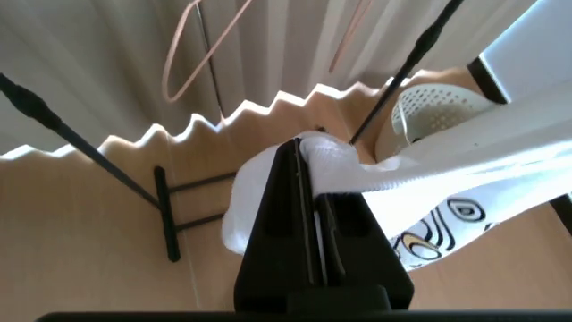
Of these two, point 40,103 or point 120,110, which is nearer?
point 40,103

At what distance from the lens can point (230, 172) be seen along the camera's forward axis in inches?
51.07

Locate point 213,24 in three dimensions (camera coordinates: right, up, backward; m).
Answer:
(-0.204, 0.398, -0.849)

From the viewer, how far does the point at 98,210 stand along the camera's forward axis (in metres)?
1.19

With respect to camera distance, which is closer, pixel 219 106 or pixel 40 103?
pixel 40 103

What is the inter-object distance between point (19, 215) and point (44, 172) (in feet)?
0.62

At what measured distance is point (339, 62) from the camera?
1.26 meters

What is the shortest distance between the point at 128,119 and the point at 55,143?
340 millimetres

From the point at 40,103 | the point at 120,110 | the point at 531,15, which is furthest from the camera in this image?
the point at 531,15

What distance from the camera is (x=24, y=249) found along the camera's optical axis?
1114mm

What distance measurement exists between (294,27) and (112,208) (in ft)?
3.33

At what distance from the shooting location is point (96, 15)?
73.9 centimetres

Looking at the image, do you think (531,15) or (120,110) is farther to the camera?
(531,15)

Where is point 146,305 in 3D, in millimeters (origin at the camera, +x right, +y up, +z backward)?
(-509, -539, -1076)

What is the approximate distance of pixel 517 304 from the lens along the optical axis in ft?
3.90

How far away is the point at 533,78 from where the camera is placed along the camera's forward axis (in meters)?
1.33

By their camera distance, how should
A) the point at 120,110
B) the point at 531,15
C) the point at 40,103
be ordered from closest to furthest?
the point at 40,103 → the point at 120,110 → the point at 531,15

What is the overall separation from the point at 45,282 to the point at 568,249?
218.1 centimetres

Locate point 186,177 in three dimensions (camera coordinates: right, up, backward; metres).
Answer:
(-0.420, -0.073, -1.269)

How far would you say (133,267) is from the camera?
1.12 meters

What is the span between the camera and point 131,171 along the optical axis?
126.0 cm

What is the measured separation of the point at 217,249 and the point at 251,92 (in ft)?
2.21

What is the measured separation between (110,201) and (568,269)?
1989 mm
